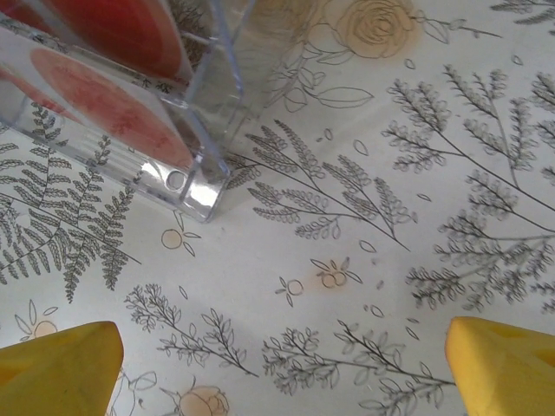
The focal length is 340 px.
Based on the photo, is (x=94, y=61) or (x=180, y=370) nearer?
(x=94, y=61)

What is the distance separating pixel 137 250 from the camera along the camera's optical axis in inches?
5.35

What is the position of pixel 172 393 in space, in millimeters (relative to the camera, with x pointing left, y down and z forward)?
(42, 72, 129)

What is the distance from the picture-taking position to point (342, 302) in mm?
124

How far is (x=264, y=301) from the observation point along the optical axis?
0.127 meters

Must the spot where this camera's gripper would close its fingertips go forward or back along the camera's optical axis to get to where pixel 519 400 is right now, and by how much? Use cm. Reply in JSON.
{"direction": "back", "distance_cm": 2.6}

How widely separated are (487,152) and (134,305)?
0.479ft

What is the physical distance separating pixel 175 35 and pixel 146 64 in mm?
25

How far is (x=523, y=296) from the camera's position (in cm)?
11.6

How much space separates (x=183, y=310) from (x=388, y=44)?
0.425ft

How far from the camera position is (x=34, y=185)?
14.4 cm

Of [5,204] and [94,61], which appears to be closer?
[94,61]

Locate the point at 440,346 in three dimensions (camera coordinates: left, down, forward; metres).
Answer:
(-0.056, 0.049, 0.118)

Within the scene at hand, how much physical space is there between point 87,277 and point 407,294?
12.6 cm

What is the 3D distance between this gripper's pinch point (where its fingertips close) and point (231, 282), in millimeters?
42

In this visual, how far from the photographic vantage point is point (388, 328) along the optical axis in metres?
0.121

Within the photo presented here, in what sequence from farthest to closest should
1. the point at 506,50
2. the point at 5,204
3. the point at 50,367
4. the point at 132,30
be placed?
the point at 5,204, the point at 506,50, the point at 132,30, the point at 50,367

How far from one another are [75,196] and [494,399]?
0.515 feet

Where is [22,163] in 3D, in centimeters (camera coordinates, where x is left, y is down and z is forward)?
(11.3, -1.9, 14.6)

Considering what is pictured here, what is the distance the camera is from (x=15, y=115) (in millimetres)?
148

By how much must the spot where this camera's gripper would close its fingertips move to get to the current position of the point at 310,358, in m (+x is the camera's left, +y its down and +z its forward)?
(-0.010, 0.020, 0.031)

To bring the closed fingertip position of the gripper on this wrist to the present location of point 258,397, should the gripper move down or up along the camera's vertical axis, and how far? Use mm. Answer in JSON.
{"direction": "down", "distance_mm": 35}

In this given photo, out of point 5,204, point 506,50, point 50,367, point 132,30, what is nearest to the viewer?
point 50,367

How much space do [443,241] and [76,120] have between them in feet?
0.503

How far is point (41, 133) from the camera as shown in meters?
0.146

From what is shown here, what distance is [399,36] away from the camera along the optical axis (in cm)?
12.8

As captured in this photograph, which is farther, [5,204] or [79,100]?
[5,204]
